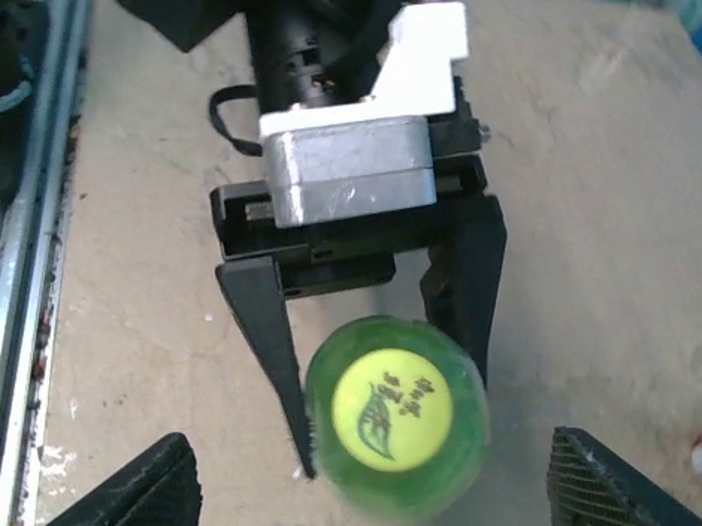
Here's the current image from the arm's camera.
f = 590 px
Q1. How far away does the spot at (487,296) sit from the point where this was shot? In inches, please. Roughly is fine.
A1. 8 in

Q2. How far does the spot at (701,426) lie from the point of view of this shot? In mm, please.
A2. 440 mm

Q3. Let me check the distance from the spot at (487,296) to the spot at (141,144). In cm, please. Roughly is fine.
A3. 33 cm

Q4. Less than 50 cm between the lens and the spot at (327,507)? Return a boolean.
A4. true

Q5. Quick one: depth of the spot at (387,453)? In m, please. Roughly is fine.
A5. 0.14 m

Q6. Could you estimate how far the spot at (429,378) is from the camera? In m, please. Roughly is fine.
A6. 0.14 m

